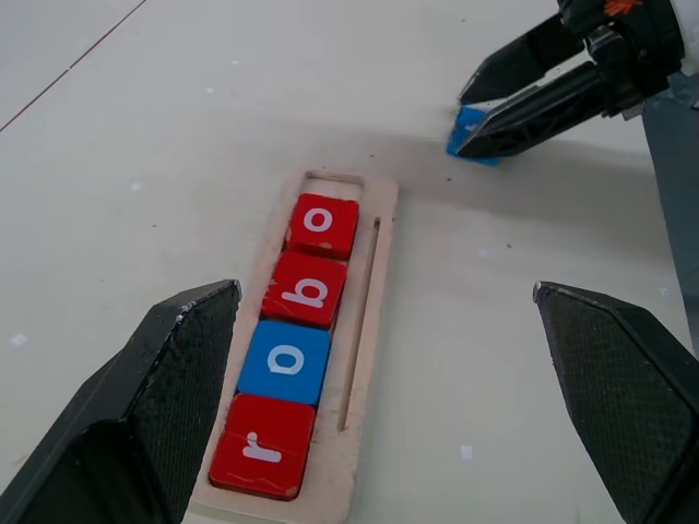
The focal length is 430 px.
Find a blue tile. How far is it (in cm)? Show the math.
Position in the image: (287, 354)
Opposite edges: (247, 353), (324, 370)
Span in the image = √((324 - 247)² + (370 - 353)²) = 79 px
Actual span ≈ 3.1 cm
Depth = focal length · actual span / span in the image = 430 · 3.1 / 79 = 16.9 cm
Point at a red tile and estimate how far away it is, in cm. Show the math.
Position in the image: (304, 289)
Opposite edges: (271, 281), (339, 298)
Span in the image = √((339 - 271)² + (298 - 281)²) = 70 px
Actual span ≈ 3.0 cm
Depth = focal length · actual span / span in the image = 430 · 3.0 / 70 = 18.4 cm
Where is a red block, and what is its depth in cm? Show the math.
Position in the image: (260, 453)
Opposite edges: (252, 492), (271, 398)
Span in the image = √((271 - 252)² + (492 - 398)²) = 96 px
Actual span ≈ 3.2 cm
Depth = focal length · actual span / span in the image = 430 · 3.2 / 96 = 14.3 cm
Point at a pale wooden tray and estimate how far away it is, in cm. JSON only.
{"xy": [323, 501], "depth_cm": 14.5}
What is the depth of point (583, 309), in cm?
8.2
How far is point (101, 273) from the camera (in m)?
0.198
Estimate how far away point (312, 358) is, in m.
0.170
